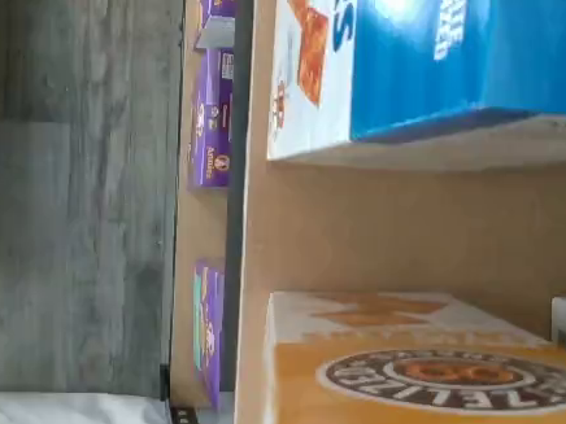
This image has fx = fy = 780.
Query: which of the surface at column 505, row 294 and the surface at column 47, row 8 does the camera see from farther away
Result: The surface at column 47, row 8 is deeper.
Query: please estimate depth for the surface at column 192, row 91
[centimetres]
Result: It's about 94.7 cm away.
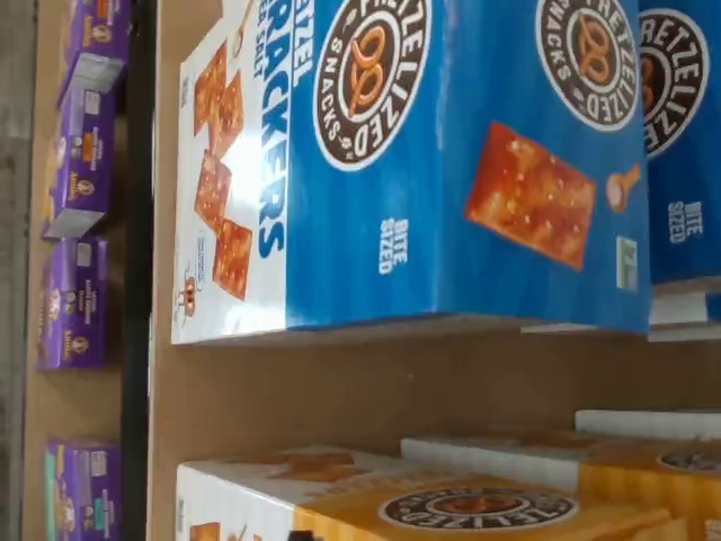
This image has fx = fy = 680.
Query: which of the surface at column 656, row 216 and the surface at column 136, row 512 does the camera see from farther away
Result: The surface at column 136, row 512 is deeper.
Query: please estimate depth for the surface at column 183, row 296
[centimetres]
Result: It's about 31.0 cm away.
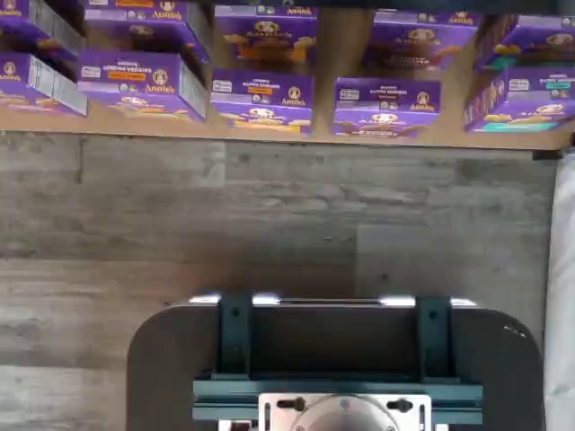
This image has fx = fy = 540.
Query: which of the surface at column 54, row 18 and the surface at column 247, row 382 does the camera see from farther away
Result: The surface at column 54, row 18 is deeper.
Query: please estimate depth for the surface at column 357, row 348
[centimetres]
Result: It's about 66.6 cm away.
